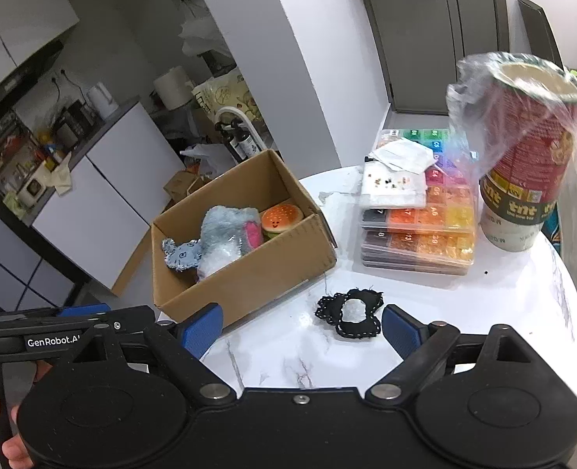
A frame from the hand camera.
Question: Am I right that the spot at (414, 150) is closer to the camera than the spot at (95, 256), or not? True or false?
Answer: True.

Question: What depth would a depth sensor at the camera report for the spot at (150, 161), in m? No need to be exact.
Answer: 1.63

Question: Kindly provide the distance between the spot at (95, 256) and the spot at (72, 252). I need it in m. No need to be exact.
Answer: 0.16

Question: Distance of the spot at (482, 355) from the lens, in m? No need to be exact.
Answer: 0.06

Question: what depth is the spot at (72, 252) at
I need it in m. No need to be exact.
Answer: 1.27

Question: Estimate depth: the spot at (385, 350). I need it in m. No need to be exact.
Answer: 0.27

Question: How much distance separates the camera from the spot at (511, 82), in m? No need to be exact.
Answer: 0.15

